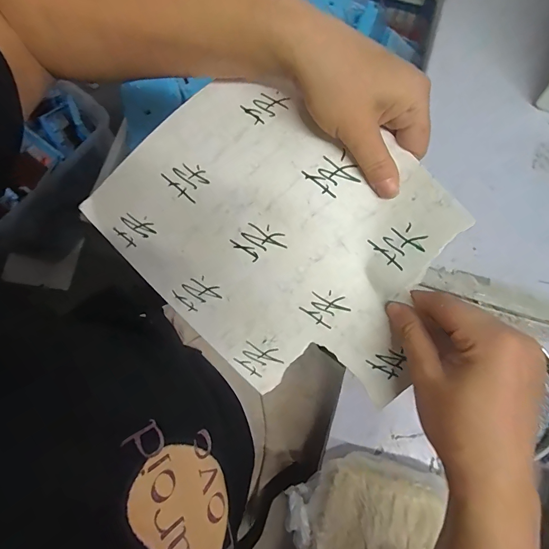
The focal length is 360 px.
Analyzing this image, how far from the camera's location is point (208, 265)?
28.2 centimetres

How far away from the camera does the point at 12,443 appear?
0.381 metres

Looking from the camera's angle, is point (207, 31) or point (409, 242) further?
point (409, 242)

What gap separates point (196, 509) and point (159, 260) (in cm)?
17.9

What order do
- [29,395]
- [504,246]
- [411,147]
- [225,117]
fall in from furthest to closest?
[504,246], [29,395], [225,117], [411,147]

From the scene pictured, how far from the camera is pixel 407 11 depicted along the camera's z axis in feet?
2.970

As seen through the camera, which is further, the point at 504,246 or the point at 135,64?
the point at 504,246

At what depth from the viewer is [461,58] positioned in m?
0.488

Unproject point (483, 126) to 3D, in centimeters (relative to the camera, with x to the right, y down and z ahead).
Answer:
(28.4, -20.2, 46.7)

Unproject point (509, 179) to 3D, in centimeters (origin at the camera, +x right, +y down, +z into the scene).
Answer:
(30.9, -12.5, 45.3)

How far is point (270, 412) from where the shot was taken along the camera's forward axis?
471 millimetres

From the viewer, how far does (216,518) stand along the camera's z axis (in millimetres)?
265

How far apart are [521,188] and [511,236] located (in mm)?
72

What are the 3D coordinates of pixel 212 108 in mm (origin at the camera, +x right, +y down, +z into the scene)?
(-48, -131, 277)

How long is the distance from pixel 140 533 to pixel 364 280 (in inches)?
8.40

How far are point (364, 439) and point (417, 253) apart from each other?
0.248 meters

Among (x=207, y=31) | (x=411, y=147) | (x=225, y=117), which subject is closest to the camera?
(x=207, y=31)

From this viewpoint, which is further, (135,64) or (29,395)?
(29,395)

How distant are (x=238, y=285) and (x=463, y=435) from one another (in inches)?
6.93

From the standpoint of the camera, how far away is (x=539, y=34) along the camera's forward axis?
0.500 m

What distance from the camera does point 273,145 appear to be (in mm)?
265

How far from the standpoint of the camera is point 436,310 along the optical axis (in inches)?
8.86

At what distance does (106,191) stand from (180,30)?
135mm
